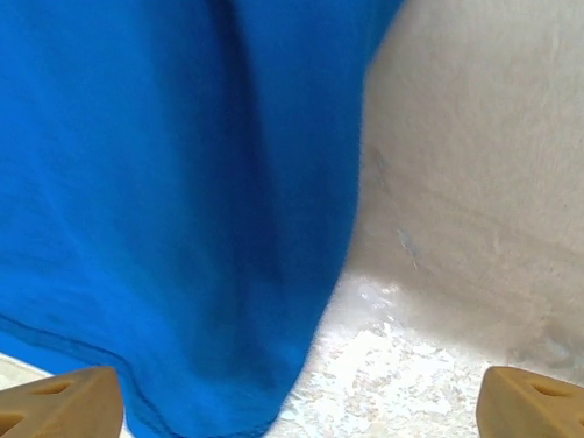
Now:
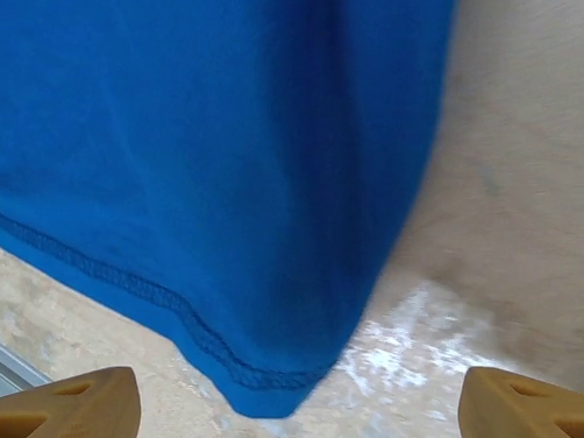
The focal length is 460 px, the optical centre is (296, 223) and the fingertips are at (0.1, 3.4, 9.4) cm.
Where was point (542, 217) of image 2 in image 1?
[458, 273]
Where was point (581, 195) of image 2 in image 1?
[488, 253]
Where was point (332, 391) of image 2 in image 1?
out of view
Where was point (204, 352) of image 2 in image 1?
[141, 422]
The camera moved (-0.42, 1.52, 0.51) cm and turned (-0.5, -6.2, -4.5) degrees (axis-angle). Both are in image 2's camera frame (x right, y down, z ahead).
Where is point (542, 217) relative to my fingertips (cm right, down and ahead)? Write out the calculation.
Same point in image 1: (458, 273)
Lens distortion: small
With the camera's turn undone = (458, 273) rotated by (0.5, 6.2, 4.5) degrees = (512, 286)
Disparity in y = 286 - 217 = 69 px
Pixels from centre = 286 - 223 = 63 px
Depth = (focal length · move down - pixels from centre · move ahead) / disparity = (460 · 1.52 - 63 · 0.51) / 69 = (699.2 - 32.13) / 69 = 667.07 / 69 = 9.7 cm
Right of the camera = (x - centre x) · depth / focal length = (542 - 296) · 9.7 / 460 = 5.2 cm
Down from the camera = (y - centre y) · depth / focal length = (217 - 223) · 9.7 / 460 = -0.1 cm
From the fingertips = (right, down, depth) - fingertips = (5.2, -0.1, 9.7) - (0.1, 3.4, 9.4) = (5.1, -3.5, 0.3) cm
Between the fingers? no
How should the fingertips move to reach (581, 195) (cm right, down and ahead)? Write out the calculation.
Same point in image 1: (488, 253)
Lens distortion: small
With the camera's turn undone = (488, 253) rotated by (0.5, 6.2, 4.5) degrees = (546, 268)
Disparity in y = 268 - 195 = 73 px
Pixels from centre = 268 - 223 = 45 px
Depth = (focal length · move down - pixels from centre · move ahead) / disparity = (460 · 1.52 - 45 · 0.51) / 73 = (699.2 - 22.95) / 73 = 676.25 / 73 = 9.3 cm
Right of the camera = (x - centre x) · depth / focal length = (581 - 296) · 9.3 / 460 = 5.8 cm
Down from the camera = (y - centre y) · depth / focal length = (195 - 223) · 9.3 / 460 = -0.6 cm
From the fingertips = (right, down, depth) - fingertips = (5.8, -0.6, 9.3) - (0.1, 3.4, 9.4) = (5.7, -4.0, -0.1) cm
Between the fingers? no
